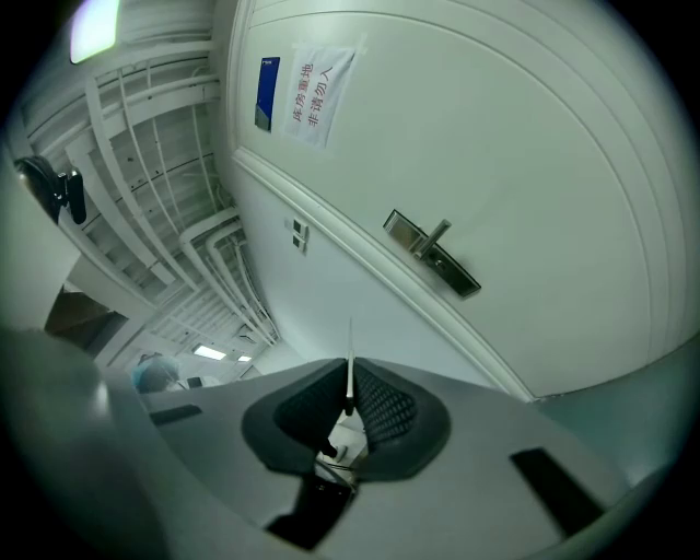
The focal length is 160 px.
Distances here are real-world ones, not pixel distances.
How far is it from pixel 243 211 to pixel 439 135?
4.256ft

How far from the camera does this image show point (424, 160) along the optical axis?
0.308m

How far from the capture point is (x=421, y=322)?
0.630 metres

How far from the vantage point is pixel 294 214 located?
27.73 inches

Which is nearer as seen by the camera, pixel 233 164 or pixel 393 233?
pixel 393 233

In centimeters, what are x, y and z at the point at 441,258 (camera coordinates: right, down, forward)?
(24.5, -5.2, 42.1)

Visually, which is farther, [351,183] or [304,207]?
[304,207]

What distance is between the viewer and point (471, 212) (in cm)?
31.6

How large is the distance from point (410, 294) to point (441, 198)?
0.330 m

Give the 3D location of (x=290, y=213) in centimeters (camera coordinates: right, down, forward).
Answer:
(-28.8, -30.0, 72.0)

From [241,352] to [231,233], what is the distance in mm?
3769

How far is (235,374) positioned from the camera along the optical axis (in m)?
3.615

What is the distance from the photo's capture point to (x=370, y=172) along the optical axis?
15.79 inches

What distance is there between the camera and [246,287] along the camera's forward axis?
1.862 metres

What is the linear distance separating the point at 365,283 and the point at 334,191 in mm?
385

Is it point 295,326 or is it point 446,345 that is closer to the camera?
point 446,345

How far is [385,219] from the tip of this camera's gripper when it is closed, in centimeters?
43.7

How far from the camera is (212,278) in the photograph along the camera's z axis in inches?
52.02

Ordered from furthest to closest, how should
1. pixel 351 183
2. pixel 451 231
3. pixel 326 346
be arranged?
pixel 326 346
pixel 351 183
pixel 451 231

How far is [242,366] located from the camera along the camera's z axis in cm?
375.4

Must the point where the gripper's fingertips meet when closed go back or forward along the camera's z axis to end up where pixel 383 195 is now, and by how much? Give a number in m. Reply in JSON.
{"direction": "forward", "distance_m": 0.316}

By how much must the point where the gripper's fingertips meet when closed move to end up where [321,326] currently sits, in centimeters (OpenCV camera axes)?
(-28.0, 40.0, 138.3)

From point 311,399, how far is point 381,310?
70.6 cm

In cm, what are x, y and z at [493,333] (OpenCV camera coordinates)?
(48.1, 18.8, 44.5)

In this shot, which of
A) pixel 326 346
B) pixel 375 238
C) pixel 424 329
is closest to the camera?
pixel 375 238

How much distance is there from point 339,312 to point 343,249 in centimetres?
51.1

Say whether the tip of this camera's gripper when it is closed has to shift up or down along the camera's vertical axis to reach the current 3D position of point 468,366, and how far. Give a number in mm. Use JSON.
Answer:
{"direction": "down", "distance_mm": 347}
